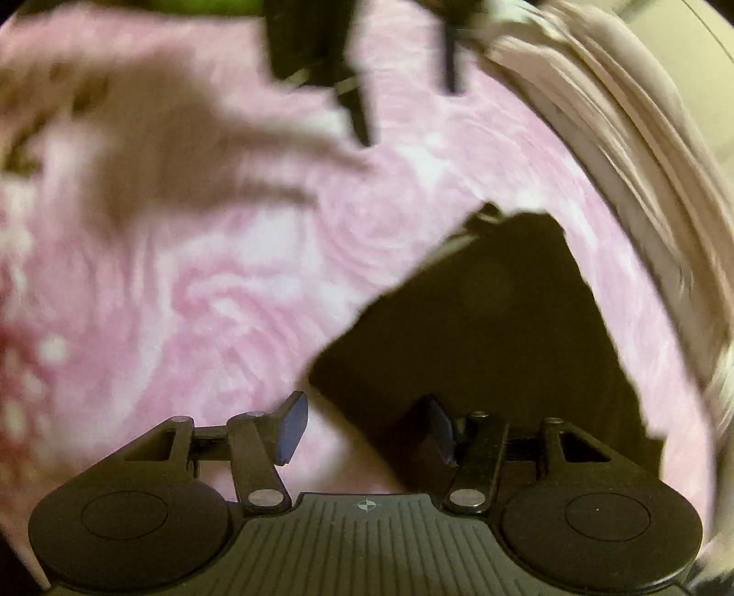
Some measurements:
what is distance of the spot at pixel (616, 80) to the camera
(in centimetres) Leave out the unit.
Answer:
32.8
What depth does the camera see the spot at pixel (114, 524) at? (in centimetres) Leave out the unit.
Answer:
4.0
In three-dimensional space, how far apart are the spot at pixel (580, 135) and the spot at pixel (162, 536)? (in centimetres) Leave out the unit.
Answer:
62.7
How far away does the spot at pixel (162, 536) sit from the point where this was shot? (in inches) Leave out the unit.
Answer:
1.6
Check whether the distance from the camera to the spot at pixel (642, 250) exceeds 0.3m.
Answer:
yes
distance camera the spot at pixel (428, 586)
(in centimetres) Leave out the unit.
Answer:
3.8
